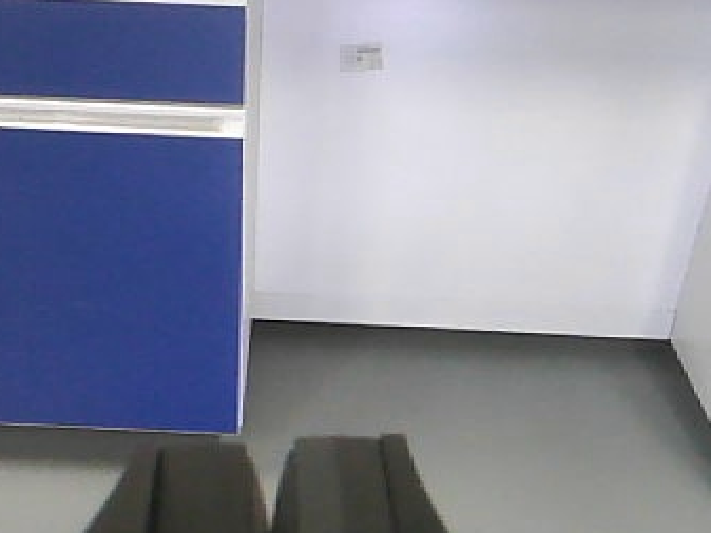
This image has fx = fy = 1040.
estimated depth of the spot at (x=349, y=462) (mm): 108
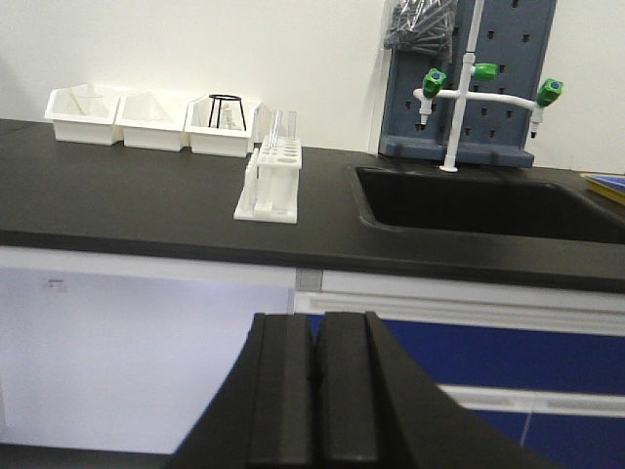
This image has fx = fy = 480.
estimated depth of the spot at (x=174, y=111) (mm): 1326
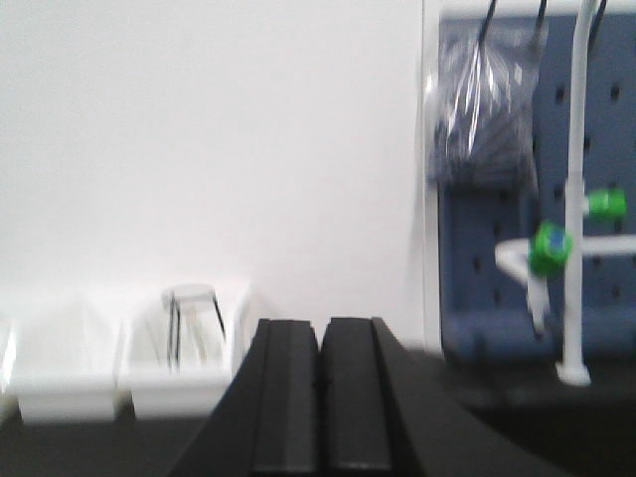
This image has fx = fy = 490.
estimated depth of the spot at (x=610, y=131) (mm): 828
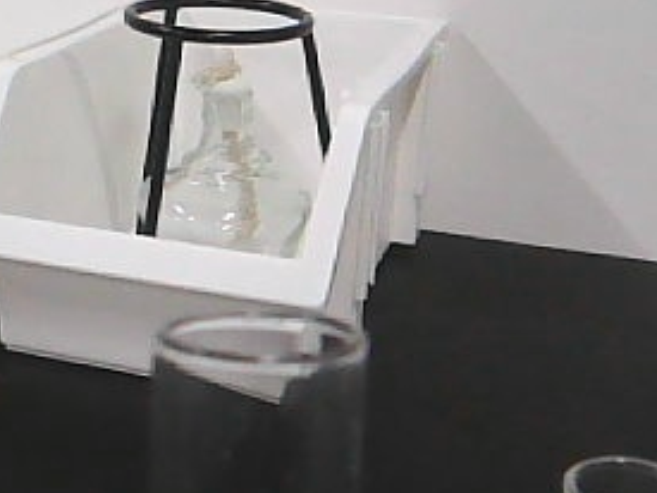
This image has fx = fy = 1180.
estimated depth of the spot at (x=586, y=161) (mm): 614
